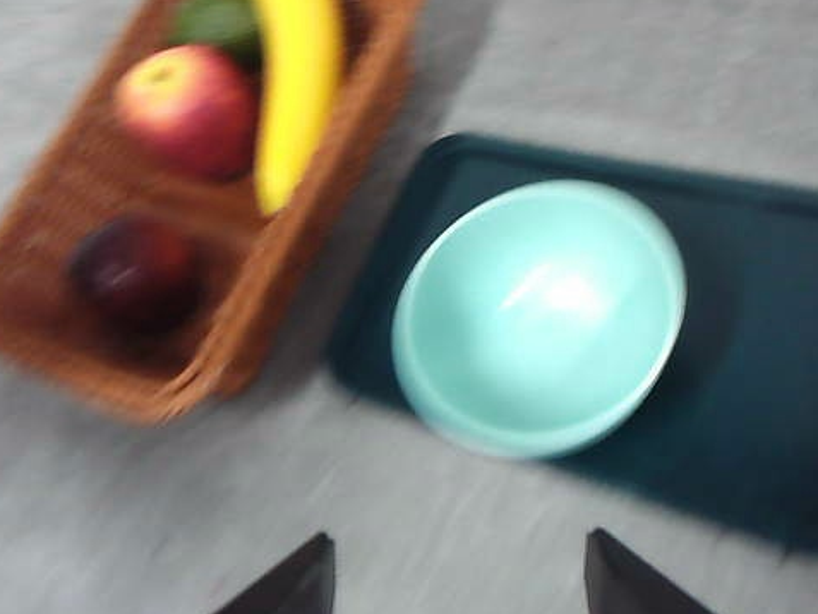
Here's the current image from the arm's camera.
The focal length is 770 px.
Gripper needs to face the yellow banana at (292, 66). What's the shift across and up/down in inches? Reply in plain English.
Answer:
Just 3.5 inches to the left and 2.9 inches up.
Shift needed to aim at the green fruit at (222, 14), excluding any forward motion in inches? Reply in plain English.
Answer:
5.4 inches to the left and 4.0 inches up should do it.
side-to-side offset of the wicker basket at (23, 323) from fingertips
I need it in inches. Reply in plain English.
Answer:
9.9 inches to the left or so.
hmm, the plum at (139, 271)... left of my hand or right? Reply in plain English.
Answer:
Left, no doubt.
In gripper-forward terms, how far away is the plum at (139, 271) from the tips in inches? Reply in plain English.
Answer:
The plum at (139, 271) is 11.7 inches ahead.
The gripper must shift which way to line up with the teal bowl at (544, 314), left or right? Reply in plain English.
Answer:
Looks like right.
